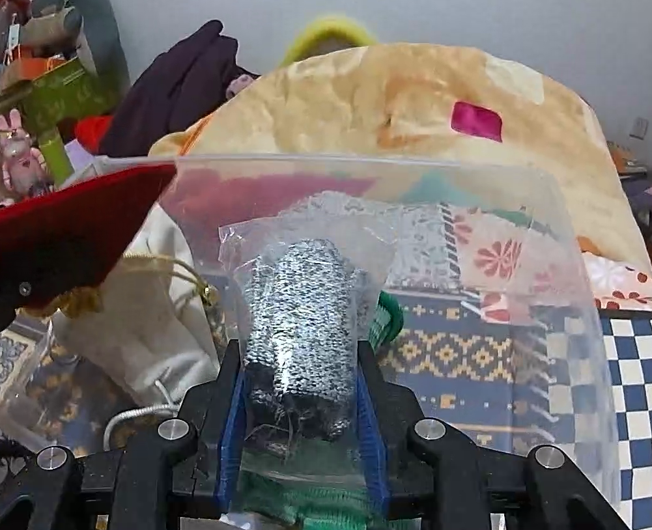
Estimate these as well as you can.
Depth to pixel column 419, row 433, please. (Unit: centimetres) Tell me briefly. Looks like 7.5 cm.
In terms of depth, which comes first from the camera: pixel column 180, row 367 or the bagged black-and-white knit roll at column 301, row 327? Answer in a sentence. The nearer one is the bagged black-and-white knit roll at column 301, row 327.
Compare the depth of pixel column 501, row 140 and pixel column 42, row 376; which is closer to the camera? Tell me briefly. Pixel column 42, row 376.
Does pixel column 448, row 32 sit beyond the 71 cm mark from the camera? Yes.
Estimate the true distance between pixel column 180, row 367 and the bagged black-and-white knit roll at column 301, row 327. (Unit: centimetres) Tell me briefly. About 7.9 cm apart.
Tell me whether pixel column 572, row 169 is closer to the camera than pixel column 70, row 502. No.
